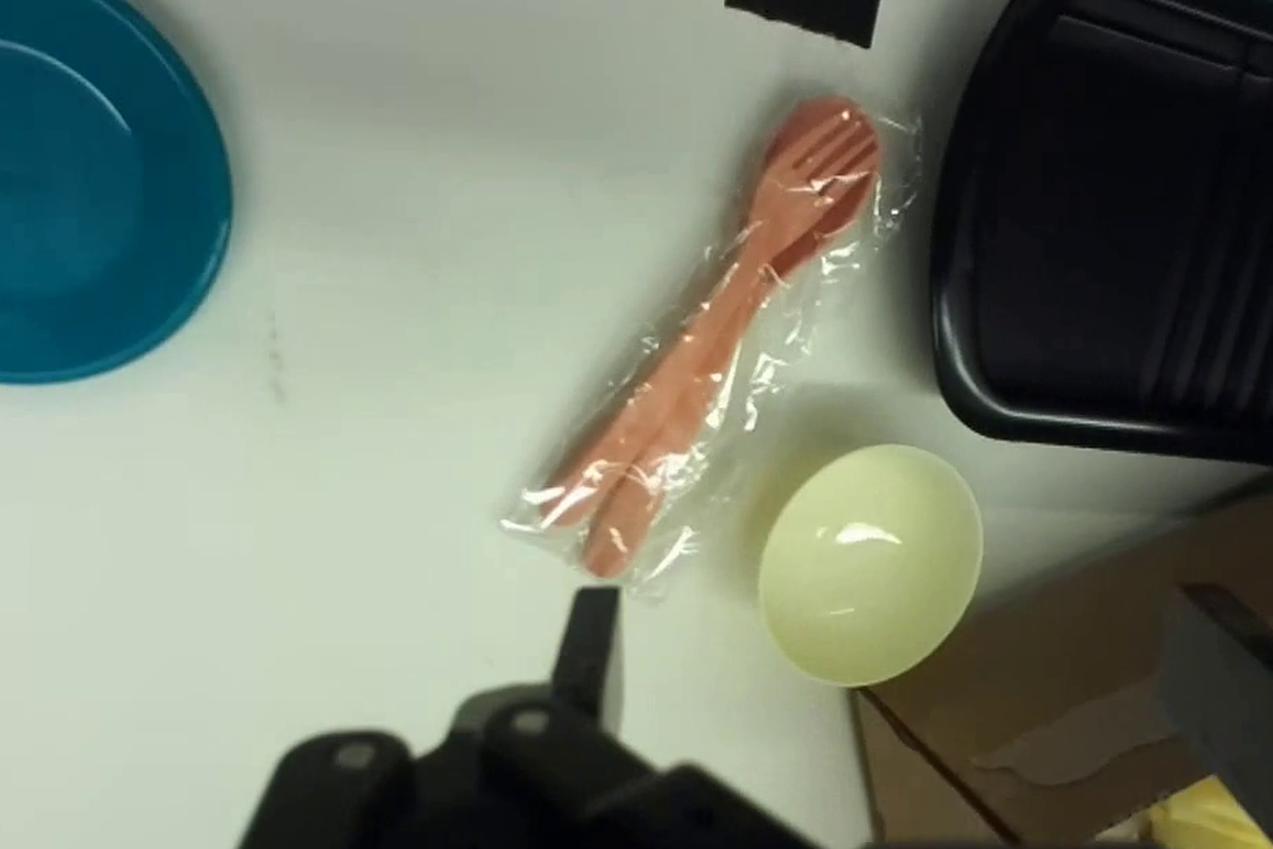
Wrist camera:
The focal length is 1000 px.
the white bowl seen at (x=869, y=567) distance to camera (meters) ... 0.37
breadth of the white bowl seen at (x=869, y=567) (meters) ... 0.08
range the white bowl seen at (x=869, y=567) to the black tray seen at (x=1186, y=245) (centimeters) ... 17
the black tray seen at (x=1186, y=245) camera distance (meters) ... 0.37
